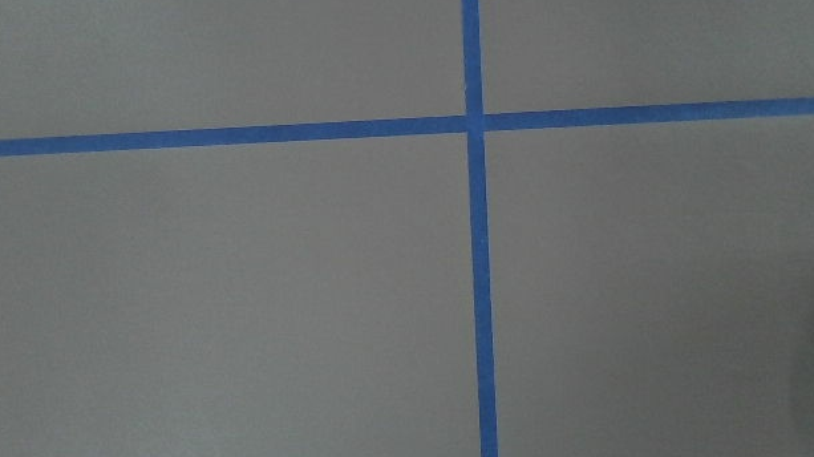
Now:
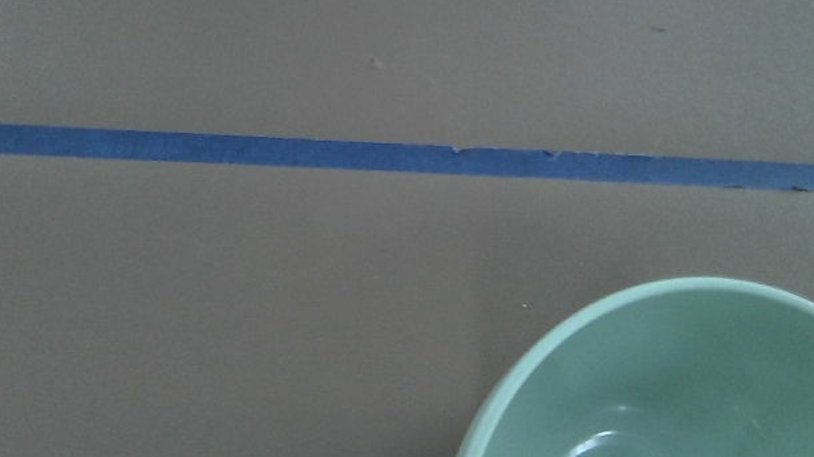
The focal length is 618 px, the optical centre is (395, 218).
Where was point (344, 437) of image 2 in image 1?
out of view
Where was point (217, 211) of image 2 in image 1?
[753, 145]
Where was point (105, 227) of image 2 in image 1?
[693, 160]
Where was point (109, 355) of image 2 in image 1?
[706, 228]
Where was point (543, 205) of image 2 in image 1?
out of view
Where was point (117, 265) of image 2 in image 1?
[702, 180]
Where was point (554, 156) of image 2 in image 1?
out of view
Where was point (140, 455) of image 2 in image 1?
[729, 277]
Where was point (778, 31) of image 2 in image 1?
out of view
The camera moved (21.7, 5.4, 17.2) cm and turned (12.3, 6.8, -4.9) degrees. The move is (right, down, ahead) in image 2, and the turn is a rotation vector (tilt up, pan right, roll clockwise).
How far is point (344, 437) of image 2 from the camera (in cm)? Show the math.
Same point in image 1: out of view, so can't triangulate
Depth ~ 18.7 cm
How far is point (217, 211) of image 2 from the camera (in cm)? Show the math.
Same point in image 1: (753, 145)
Lens distortion: small
With the camera's turn undone = (753, 145) rotated by (-12.3, -6.8, 4.9) degrees = (661, 305)
Parallax in x = 661 - 217 = 444 px
Pixels from centre = 661 - 395 = 266 px
Depth = (focal length * move right - pixels from centre * move ahead) / parallax = (618 * 21.7 - 266 * 17.2) / 444 = (13410.6 - 4575.2) / 444 = 8835.4 / 444 = 19.9 cm
